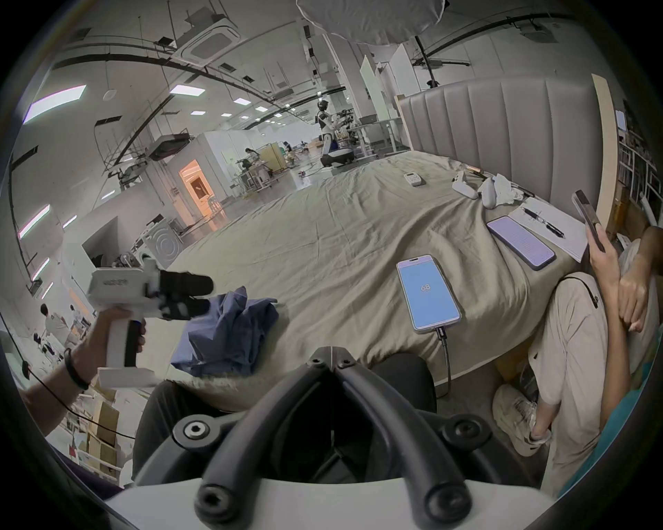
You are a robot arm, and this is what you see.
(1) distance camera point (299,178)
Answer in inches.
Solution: 178.8in.
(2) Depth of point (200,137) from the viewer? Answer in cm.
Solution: Its depth is about 505.4cm.
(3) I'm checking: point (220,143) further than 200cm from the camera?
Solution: yes
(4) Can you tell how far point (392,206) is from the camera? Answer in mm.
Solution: Roughly 549mm.
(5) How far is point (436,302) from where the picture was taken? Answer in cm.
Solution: It's 26.2cm away.
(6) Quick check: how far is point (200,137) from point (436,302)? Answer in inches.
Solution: Around 327.5in, point to point.
